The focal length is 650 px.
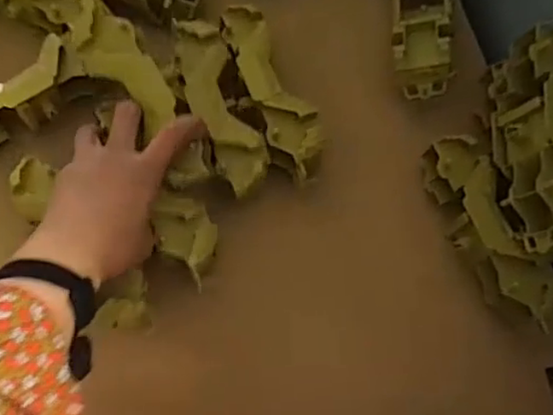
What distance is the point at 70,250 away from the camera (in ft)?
1.369

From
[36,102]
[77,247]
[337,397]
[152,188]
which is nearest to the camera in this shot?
[77,247]

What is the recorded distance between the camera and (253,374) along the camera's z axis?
2.136ft

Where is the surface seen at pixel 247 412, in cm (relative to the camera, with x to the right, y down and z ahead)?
(-2.9, 20.6, 63.8)

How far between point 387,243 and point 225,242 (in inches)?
6.44

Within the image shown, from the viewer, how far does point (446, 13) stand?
0.616 meters

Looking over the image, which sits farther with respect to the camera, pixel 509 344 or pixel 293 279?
pixel 293 279

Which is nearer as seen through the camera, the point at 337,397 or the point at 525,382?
the point at 525,382

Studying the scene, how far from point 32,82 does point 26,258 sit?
0.658ft

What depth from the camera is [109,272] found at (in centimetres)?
44.5

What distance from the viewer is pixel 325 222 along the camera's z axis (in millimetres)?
661

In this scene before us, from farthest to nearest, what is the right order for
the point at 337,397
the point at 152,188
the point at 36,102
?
1. the point at 337,397
2. the point at 36,102
3. the point at 152,188

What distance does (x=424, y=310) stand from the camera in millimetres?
611

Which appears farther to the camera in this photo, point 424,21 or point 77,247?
point 424,21

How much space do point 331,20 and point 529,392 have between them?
15.85 inches

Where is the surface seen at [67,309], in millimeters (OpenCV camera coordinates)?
(-129, 63, 385)

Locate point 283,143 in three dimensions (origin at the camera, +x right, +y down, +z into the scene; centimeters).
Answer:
(0.5, -5.3, 56.1)

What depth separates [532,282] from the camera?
0.530 metres

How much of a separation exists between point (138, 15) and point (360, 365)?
1.297 ft

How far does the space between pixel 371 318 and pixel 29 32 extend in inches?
17.14

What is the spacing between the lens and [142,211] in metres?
0.469

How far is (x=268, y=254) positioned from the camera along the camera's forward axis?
67.0 cm

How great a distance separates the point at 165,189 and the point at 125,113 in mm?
68
